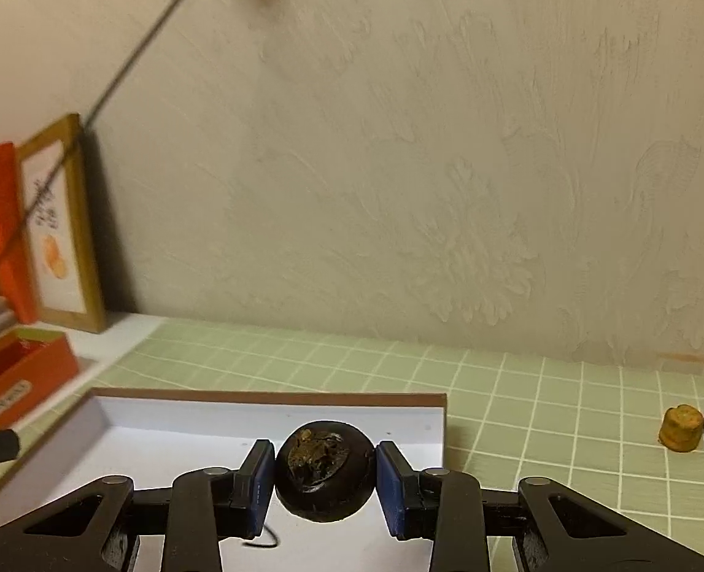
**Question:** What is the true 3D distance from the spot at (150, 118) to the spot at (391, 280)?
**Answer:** about 38.4 cm

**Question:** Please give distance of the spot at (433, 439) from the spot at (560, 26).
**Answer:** about 35.6 cm

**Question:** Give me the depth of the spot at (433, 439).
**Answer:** about 31.8 cm

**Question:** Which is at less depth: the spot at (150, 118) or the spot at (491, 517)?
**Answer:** the spot at (491, 517)

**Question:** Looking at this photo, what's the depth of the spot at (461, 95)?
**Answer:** about 38.2 cm

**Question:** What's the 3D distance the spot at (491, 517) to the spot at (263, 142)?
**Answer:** about 47.3 cm

